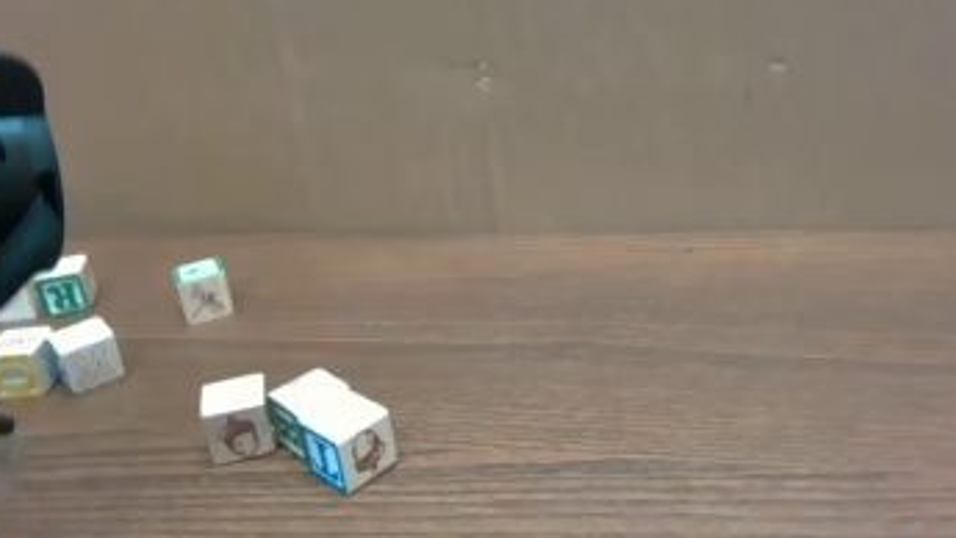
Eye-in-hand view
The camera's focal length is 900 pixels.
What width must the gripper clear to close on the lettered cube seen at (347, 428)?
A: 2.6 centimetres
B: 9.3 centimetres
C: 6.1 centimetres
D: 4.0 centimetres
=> D: 4.0 centimetres
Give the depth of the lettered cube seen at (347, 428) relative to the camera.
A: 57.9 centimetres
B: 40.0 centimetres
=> B: 40.0 centimetres
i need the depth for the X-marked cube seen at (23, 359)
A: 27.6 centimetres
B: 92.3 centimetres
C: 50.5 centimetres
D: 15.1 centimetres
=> C: 50.5 centimetres
